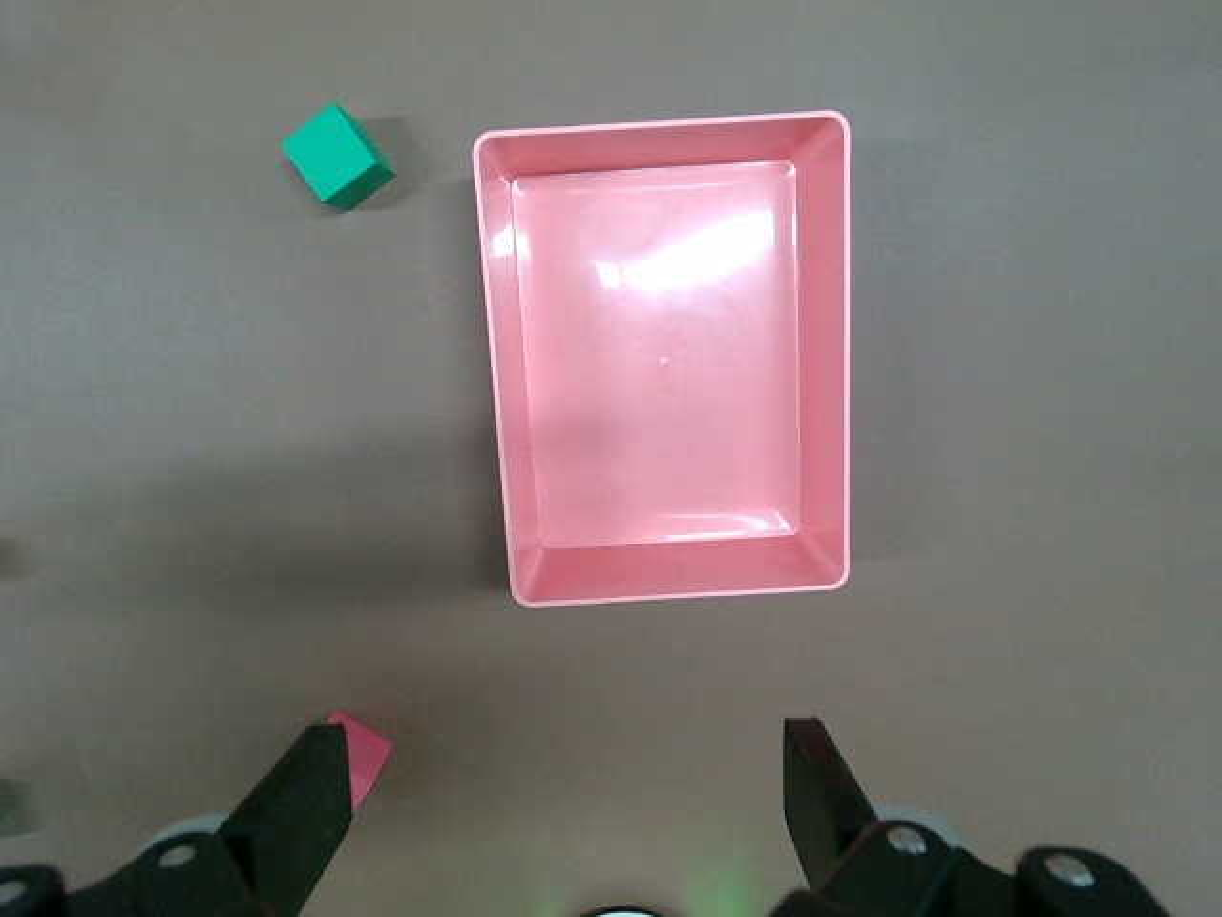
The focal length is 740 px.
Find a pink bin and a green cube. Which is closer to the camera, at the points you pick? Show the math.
Pink bin: pixel (669, 256), depth ~ 57.5 cm
Green cube: pixel (340, 163), depth ~ 51.4 cm
Compare the depths: 51.4 < 57.5
Closer to the camera: green cube
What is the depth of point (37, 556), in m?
0.624
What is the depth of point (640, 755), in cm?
66.2
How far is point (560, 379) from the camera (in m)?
0.595
